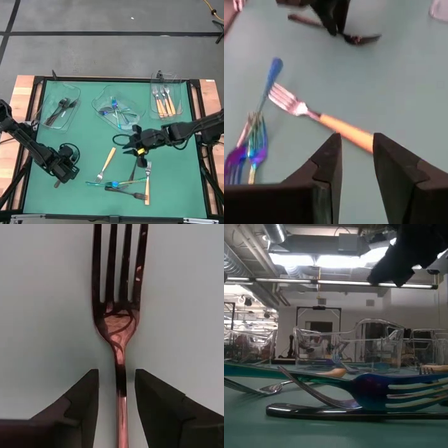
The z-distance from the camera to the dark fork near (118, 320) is 104 mm.
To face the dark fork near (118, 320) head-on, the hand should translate 1 mm right and 30 mm up.
